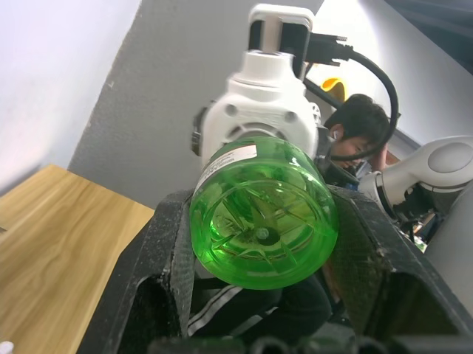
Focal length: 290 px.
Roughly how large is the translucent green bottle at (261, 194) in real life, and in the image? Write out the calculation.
Physical size ≈ 5.0 cm
Endpoints: (258, 137), (268, 288)
Size in pixels = √((268 − 258)² + (288 − 137)²) = 151 px
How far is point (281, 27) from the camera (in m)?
0.17
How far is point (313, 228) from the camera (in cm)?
8.4
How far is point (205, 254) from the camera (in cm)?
8.8
